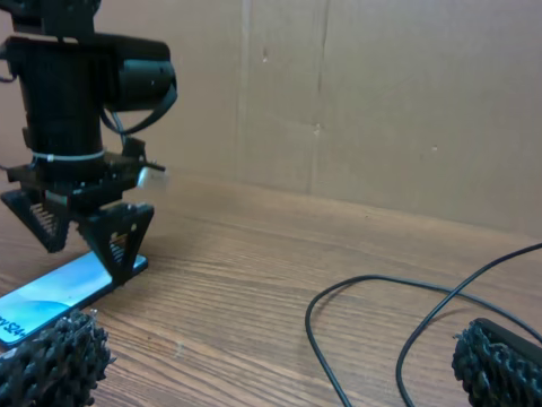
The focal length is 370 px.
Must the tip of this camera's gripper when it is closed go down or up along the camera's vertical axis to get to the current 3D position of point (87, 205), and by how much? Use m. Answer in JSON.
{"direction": "up", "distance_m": 0.033}

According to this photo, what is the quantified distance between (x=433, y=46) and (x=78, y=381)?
55.4 centimetres

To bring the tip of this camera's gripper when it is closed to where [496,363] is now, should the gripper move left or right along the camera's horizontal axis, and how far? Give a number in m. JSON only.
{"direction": "right", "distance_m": 0.046}

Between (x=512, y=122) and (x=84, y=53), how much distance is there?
1.715ft

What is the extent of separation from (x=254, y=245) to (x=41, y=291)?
242 mm

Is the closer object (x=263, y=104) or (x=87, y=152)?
(x=87, y=152)

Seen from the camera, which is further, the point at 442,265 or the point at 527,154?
the point at 527,154

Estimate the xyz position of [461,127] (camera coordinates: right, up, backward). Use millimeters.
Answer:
(278, 111, -517)

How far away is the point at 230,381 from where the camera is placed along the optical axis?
0.987 feet

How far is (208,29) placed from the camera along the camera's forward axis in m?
0.607

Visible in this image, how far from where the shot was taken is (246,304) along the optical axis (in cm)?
38.7

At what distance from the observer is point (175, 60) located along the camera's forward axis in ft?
2.130

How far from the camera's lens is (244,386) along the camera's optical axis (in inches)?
11.71

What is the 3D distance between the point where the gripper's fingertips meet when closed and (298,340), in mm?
266

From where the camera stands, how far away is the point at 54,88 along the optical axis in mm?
299

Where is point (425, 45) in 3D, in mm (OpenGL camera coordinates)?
(216, 220, -497)

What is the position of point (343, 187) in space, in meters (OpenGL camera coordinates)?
(0.125, 0.028, -0.618)

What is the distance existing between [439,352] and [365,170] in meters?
0.325

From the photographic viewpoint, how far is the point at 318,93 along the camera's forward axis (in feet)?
1.892

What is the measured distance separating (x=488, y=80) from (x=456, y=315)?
0.323m

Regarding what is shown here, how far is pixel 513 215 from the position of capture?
0.532m

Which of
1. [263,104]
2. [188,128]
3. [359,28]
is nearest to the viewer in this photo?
[359,28]

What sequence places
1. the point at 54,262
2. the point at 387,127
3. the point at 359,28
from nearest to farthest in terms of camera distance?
the point at 54,262
the point at 359,28
the point at 387,127

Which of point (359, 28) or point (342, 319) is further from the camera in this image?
point (359, 28)

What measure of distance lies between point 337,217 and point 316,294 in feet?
0.639

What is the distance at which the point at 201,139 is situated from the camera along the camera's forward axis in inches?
27.03

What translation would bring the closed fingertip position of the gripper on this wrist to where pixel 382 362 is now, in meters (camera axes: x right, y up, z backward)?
(0.095, -0.107, -0.225)
